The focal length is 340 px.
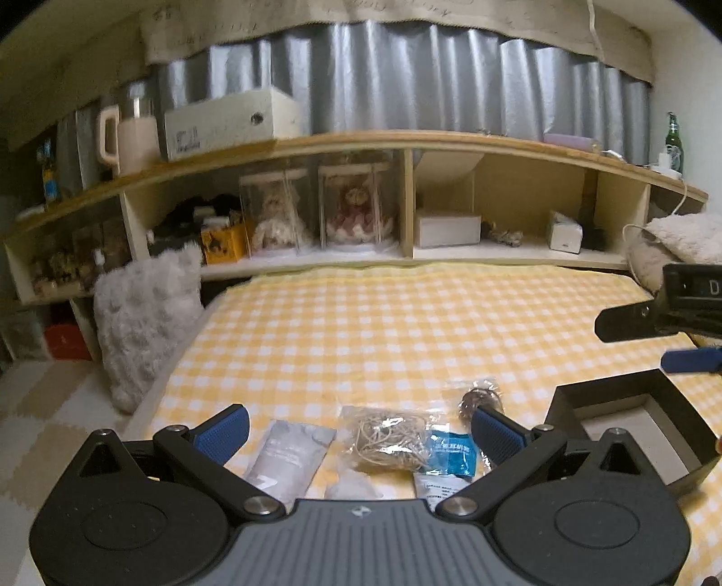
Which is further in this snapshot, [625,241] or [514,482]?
[625,241]

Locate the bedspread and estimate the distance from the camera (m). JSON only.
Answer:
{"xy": [406, 325], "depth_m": 0.555}

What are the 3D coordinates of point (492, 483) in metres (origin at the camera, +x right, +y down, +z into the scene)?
(0.030, 0.036, 0.068)

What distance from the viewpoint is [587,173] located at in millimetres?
823

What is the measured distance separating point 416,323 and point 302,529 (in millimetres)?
521

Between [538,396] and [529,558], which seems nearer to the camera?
[529,558]

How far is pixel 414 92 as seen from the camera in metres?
0.810

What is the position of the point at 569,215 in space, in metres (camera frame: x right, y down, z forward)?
(0.686, -0.375, 0.905)

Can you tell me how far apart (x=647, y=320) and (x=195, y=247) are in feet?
2.588

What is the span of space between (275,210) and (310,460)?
2.052 feet

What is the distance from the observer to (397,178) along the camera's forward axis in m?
0.698

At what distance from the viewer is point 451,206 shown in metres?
0.867

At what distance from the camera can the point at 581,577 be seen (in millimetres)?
34

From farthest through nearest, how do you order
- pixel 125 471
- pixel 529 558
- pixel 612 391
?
pixel 612 391 > pixel 125 471 > pixel 529 558

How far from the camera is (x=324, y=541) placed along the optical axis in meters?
0.051

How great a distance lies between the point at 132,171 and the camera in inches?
24.48

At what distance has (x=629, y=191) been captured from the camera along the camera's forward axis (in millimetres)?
684

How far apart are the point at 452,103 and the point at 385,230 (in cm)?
49.5
